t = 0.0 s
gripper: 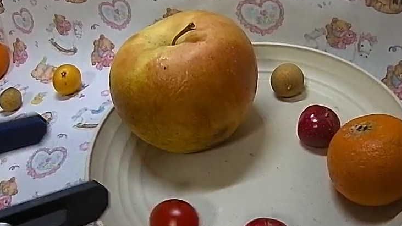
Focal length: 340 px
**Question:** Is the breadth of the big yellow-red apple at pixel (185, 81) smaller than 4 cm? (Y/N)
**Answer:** N

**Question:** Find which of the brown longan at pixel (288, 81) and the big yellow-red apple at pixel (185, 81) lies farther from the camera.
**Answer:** The brown longan is deeper.

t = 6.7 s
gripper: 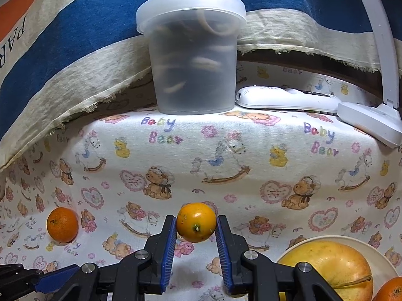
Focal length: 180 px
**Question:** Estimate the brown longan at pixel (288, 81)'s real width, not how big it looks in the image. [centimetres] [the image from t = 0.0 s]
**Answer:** Probably around 2.4 cm.

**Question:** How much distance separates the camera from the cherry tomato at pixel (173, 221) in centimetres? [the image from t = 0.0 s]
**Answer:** It's 15.1 cm away.

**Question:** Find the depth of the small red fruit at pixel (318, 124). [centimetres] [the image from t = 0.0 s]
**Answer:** I'd estimate 19.4 cm.

